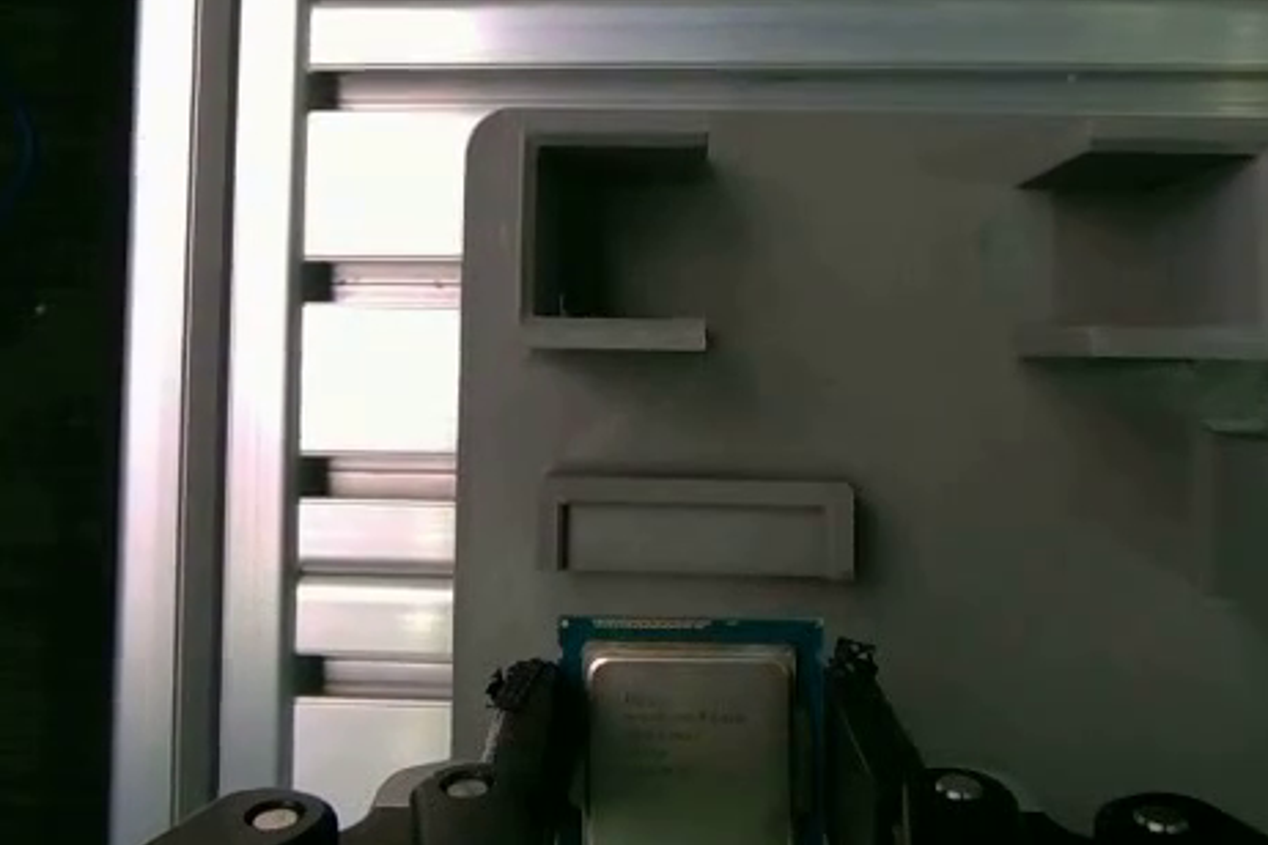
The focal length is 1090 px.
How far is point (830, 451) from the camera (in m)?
0.212
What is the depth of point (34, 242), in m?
1.128
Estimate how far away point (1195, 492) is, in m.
0.208
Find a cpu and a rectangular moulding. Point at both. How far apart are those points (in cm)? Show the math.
Cpu: at (690, 761), depth ~ 15.1 cm
Rectangular moulding: at (695, 530), depth ~ 20.3 cm
Difference across the image ~ 2.1 cm
Depth difference = 20.3 - 15.1 = 5.2 cm
Total distance = sqrt(difference across the image**2 + depth difference**2) = sqrt(2.1**2 + 5.2**2) = 5.6 cm
